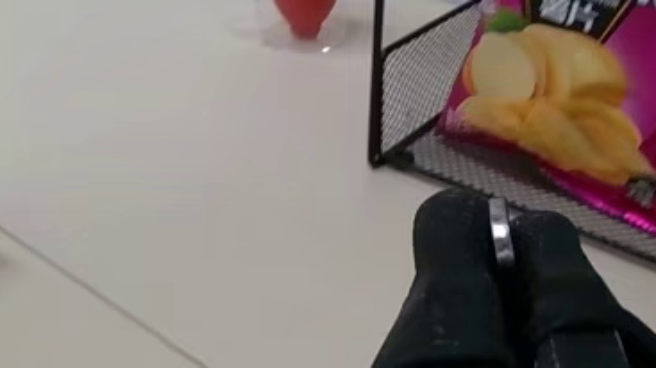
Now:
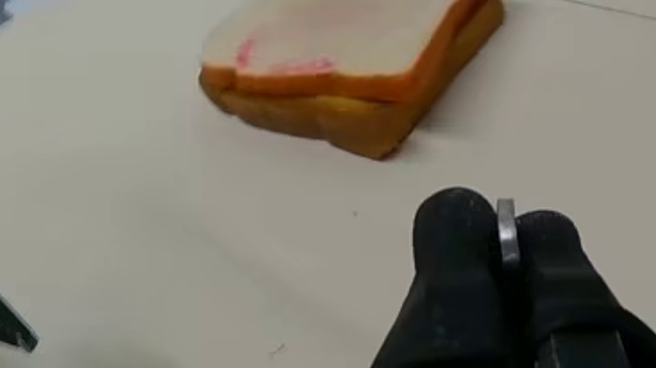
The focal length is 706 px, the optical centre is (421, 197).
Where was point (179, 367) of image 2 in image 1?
out of view
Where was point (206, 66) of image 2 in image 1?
out of view
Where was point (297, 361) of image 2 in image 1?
out of view
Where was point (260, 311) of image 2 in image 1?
out of view
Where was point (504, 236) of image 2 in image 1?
on the gripper
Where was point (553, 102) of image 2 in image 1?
out of view
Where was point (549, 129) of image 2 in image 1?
out of view
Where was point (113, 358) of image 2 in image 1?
out of view
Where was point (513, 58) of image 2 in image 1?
out of view
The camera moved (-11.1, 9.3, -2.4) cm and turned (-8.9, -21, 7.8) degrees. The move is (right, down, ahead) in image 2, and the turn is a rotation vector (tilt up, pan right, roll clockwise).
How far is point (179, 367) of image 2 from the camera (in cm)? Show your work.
Match in image 1: out of view, so can't triangulate
Depth ≈ 24.7 cm
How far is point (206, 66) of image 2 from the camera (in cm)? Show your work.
Match in image 1: out of view, so can't triangulate
Depth ≈ 34.8 cm
